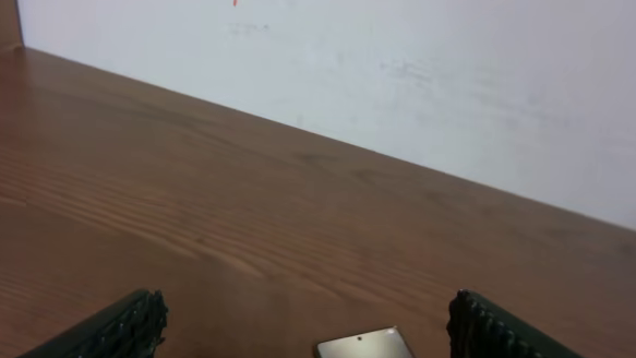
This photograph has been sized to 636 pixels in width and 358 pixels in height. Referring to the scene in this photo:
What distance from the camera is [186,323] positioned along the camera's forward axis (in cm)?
25.4

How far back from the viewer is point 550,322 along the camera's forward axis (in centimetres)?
37.0

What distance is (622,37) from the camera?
51.1 centimetres

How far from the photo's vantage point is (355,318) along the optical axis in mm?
304

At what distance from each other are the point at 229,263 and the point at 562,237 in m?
0.51

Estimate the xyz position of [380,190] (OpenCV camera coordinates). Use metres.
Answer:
(0.088, 0.016, 0.508)

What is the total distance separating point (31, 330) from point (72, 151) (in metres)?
0.23

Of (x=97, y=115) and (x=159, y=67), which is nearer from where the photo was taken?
(x=97, y=115)

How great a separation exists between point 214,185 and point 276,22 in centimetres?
28.0

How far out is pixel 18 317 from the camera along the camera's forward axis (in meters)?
0.22

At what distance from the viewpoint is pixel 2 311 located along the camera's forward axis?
0.735ft

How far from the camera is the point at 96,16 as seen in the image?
551mm

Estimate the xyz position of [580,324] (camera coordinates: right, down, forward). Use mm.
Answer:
(282, 157, 382)

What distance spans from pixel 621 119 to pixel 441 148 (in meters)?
0.27

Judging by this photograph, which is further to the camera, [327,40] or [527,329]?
[327,40]

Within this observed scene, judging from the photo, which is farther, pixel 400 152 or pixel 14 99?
pixel 400 152

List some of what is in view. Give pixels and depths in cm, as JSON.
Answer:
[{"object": "white wall", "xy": [394, 63], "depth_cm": 55.0}]

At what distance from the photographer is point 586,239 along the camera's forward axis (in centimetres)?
56.6
